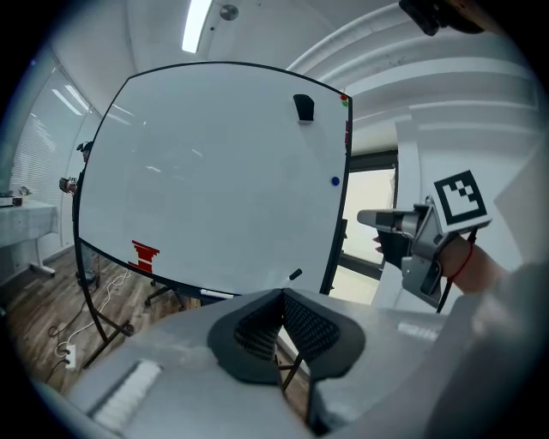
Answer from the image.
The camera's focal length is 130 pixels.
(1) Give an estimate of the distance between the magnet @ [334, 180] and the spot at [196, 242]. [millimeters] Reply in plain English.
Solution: Just about 491 mm.
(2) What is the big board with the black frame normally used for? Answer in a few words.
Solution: Writing and drawing with markers
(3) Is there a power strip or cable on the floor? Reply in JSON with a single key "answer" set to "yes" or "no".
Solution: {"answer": "yes"}
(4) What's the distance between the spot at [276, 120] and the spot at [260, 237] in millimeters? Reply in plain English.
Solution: Around 385 mm.
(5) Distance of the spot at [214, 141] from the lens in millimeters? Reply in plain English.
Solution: It's 336 mm away.
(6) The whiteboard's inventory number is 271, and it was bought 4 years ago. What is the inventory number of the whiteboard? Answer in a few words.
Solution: 271
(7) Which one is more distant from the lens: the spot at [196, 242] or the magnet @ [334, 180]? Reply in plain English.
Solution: That's the magnet @ [334, 180].
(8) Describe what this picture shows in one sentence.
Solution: A fisheye view past a black gripper shows a large whiteboard on a stand in a white room, with a person's hand holding a device with a black-and-white square marker on the right.
